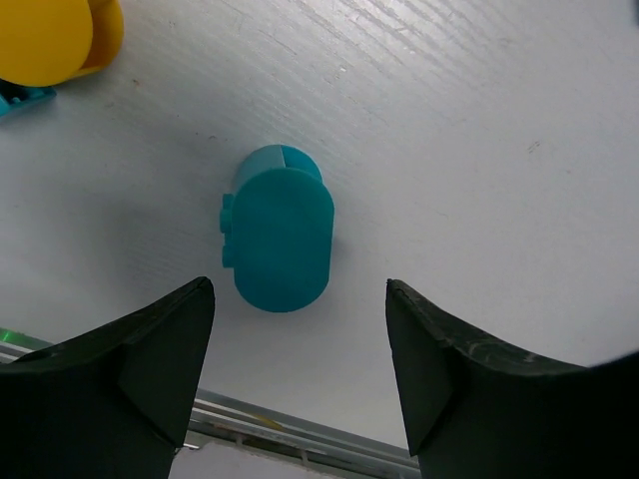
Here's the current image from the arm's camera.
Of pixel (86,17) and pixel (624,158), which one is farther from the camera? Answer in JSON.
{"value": "pixel (624,158)"}
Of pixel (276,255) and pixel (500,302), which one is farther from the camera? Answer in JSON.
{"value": "pixel (500,302)"}
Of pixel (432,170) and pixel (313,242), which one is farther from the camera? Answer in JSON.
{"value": "pixel (432,170)"}
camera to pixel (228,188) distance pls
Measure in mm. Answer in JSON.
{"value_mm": 170}
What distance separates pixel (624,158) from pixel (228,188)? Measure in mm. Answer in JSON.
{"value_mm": 189}
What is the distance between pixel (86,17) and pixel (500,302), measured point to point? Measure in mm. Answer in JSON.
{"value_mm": 228}
